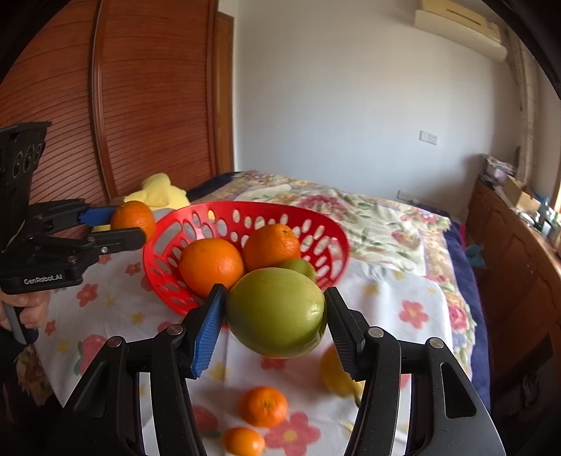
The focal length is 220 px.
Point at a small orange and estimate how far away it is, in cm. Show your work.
Location: (273, 244)
Opposite edges: (242, 250), (298, 241)
Size in the image = sqrt((298 - 242)**2 + (250 - 241)**2) = 57 px
True size ~ 7.3 cm
Distance from the camera = focal length * true size / size in the image = 220 * 7.3 / 57 = 28.2 cm
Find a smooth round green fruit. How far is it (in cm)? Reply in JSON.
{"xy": [275, 309], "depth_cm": 9.2}
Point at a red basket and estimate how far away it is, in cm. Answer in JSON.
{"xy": [324, 244], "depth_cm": 29.1}
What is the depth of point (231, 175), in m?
1.367
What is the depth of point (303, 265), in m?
0.235
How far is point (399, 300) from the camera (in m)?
0.283
